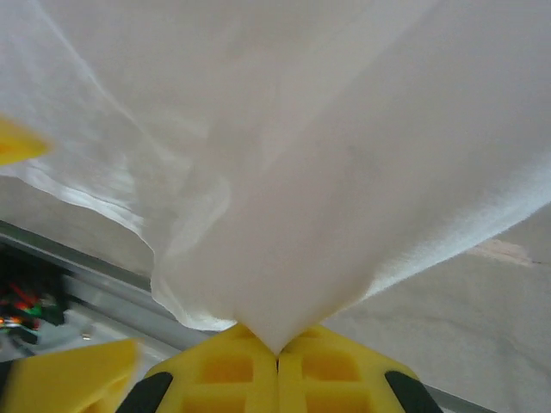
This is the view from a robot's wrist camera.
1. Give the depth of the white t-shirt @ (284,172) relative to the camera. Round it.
0.18 m
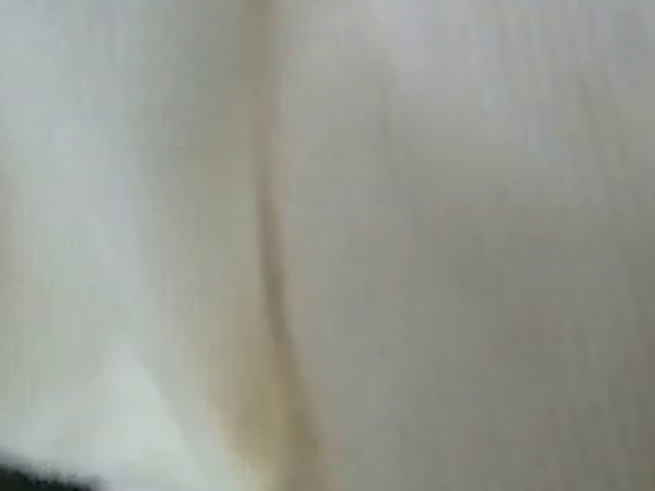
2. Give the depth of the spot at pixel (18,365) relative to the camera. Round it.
0.17 m
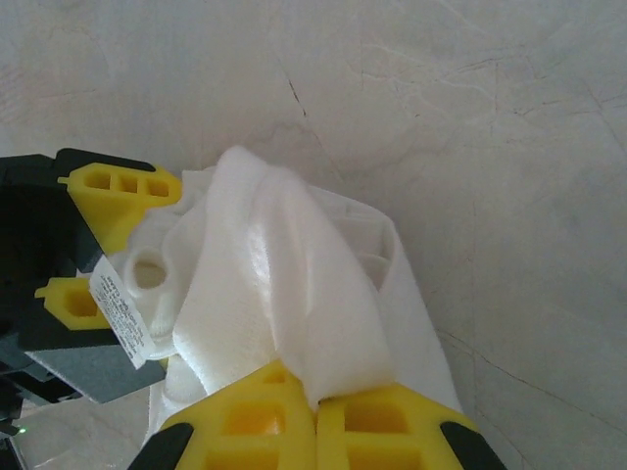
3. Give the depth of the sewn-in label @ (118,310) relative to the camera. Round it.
0.12 m
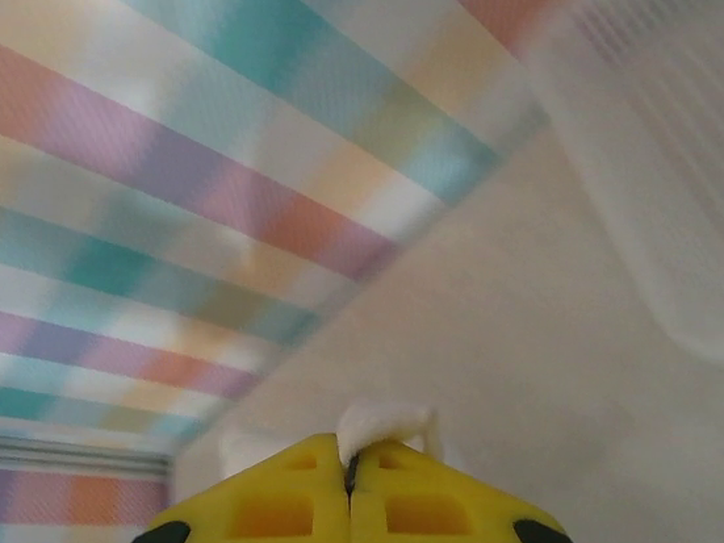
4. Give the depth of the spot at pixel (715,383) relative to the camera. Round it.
0.39 m
